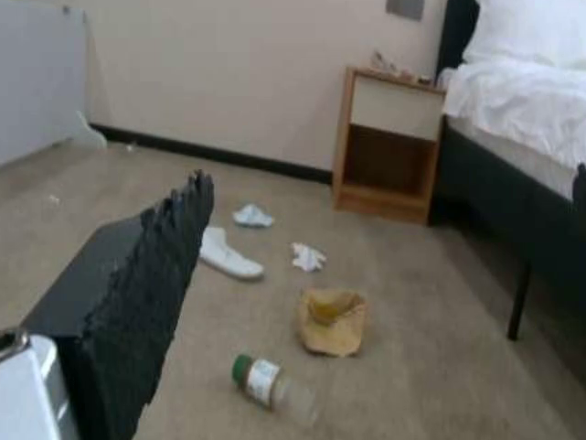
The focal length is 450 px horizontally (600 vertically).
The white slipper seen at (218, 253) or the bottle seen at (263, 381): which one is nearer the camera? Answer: From the camera's viewpoint, the closer of the white slipper seen at (218, 253) and the bottle seen at (263, 381) is the bottle.
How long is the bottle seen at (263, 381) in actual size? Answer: The physical length of the bottle seen at (263, 381) comes to roughly 17.2 cm.
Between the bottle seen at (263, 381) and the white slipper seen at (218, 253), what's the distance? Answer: Straight-line distance, the bottle seen at (263, 381) to the white slipper seen at (218, 253): 49.2 cm.
